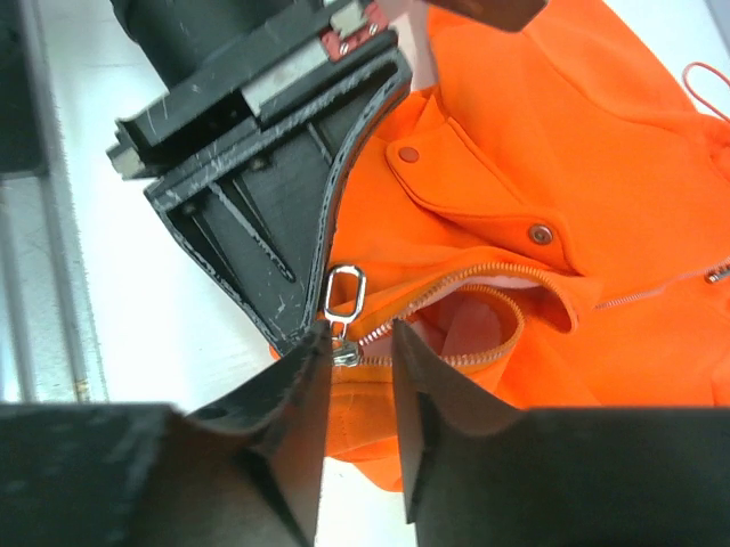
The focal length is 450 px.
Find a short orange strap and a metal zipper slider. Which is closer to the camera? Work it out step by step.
Short orange strap: pixel (703, 65), depth ≈ 51.2 cm
Metal zipper slider: pixel (346, 350), depth ≈ 18.0 cm
Depths: 18.0 < 51.2
Answer: metal zipper slider
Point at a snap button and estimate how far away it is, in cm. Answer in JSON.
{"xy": [541, 234], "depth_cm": 25.5}
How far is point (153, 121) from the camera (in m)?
0.138
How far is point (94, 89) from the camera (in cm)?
33.8
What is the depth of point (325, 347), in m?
0.123
